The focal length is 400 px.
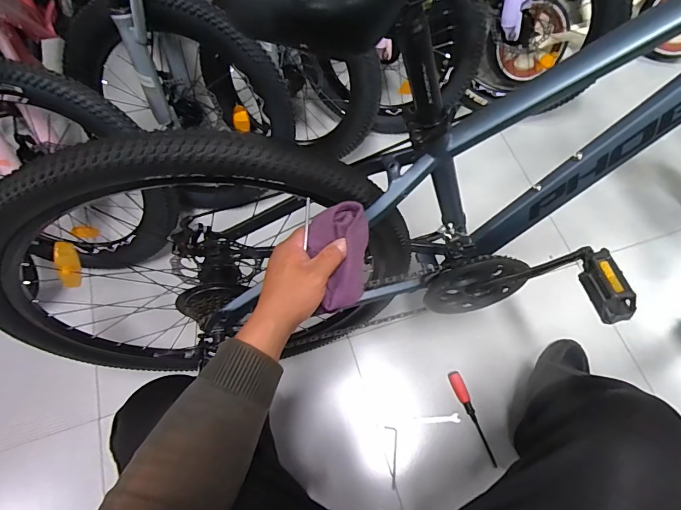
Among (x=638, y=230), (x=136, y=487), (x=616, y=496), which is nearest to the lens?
(x=136, y=487)

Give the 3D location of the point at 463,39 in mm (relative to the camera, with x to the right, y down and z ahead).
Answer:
(283, -494, 916)

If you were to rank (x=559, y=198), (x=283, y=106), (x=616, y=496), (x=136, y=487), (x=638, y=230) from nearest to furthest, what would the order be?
1. (x=136, y=487)
2. (x=616, y=496)
3. (x=559, y=198)
4. (x=283, y=106)
5. (x=638, y=230)

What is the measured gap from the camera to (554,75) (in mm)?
425

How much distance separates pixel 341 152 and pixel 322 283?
0.640 meters

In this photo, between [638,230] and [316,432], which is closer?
[316,432]

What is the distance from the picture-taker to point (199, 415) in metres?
0.387

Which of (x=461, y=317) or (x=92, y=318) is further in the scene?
(x=461, y=317)

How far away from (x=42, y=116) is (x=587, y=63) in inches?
31.68

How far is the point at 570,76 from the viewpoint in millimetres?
422

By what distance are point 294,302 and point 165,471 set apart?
0.192 m

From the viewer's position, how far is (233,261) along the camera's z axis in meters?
0.656

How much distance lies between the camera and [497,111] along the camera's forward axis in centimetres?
44.4

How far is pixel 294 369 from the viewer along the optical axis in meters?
0.906

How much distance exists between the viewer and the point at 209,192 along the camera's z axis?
0.929 meters

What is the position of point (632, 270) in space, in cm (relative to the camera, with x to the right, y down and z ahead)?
(74.0, 3.8, 101.5)

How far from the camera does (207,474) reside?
1.245 ft

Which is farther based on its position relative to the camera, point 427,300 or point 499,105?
point 427,300

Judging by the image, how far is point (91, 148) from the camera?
349 millimetres

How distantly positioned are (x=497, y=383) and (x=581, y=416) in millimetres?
429

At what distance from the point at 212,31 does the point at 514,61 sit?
2.602 feet

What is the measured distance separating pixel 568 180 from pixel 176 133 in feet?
1.653

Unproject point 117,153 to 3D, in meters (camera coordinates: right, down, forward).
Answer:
(-0.195, -0.089, 0.349)
